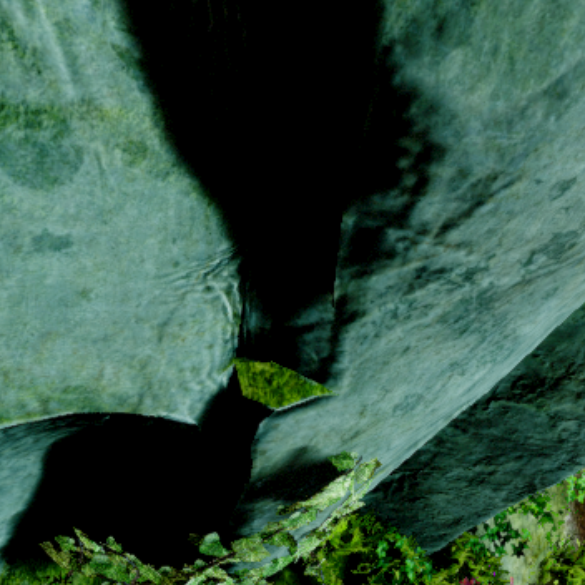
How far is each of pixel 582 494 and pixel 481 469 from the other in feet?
7.07

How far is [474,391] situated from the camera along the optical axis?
2373mm

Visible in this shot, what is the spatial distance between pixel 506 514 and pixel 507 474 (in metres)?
1.48

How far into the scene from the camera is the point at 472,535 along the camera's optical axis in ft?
14.1

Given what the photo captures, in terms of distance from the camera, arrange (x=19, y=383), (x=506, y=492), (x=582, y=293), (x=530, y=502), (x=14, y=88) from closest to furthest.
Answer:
(x=14, y=88)
(x=19, y=383)
(x=582, y=293)
(x=506, y=492)
(x=530, y=502)

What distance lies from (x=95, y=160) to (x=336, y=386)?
958 millimetres

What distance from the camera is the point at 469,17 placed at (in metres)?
1.01

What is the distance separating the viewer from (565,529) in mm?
4739

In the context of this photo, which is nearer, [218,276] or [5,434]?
[218,276]

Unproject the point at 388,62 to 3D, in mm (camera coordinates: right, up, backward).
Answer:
(188, 432, -1028)

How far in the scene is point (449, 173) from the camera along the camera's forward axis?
1.20 m

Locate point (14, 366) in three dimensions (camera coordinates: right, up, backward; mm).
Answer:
(-689, -193, -1405)

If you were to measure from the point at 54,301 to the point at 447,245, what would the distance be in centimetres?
100

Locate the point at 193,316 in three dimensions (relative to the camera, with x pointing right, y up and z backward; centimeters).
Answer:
(-27, -7, -154)

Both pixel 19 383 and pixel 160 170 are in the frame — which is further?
pixel 19 383

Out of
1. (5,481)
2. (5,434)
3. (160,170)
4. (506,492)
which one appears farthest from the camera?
(506,492)

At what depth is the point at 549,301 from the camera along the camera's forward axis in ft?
6.09

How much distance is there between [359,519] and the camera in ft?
12.6

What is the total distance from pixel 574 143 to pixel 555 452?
8.49 ft

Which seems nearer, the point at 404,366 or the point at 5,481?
the point at 404,366

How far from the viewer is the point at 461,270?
58.2 inches

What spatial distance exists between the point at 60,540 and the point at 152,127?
1.97 m

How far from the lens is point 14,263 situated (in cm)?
128
